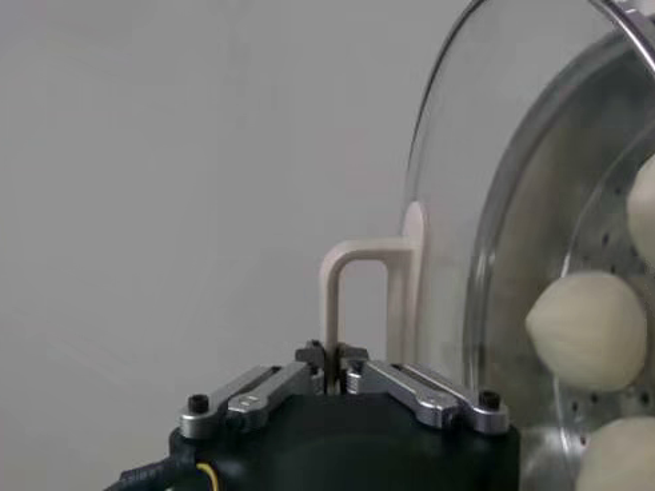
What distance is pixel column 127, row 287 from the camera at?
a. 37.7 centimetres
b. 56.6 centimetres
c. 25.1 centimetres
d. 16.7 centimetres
b.
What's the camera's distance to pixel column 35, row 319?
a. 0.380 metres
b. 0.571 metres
b.
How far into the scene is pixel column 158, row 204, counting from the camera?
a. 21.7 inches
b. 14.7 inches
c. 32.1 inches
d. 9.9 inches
a.
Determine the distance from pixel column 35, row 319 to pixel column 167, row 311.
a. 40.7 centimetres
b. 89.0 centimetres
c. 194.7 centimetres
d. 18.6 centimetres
d.
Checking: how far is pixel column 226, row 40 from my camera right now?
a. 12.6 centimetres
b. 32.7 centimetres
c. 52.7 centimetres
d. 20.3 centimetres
c.
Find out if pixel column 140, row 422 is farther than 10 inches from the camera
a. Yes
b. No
a.
